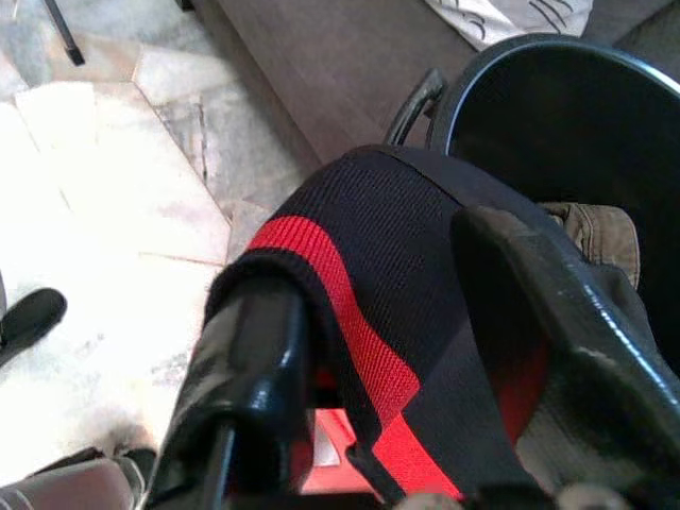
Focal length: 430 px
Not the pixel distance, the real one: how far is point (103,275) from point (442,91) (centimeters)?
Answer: approximately 76.6 centimeters
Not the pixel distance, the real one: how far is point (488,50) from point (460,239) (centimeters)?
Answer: approximately 21.5 centimeters
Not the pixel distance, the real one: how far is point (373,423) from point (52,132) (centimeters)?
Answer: approximately 102.1 centimeters
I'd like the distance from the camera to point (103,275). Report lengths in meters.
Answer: approximately 0.805 meters
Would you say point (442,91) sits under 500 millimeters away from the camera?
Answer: yes
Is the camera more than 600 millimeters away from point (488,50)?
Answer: no
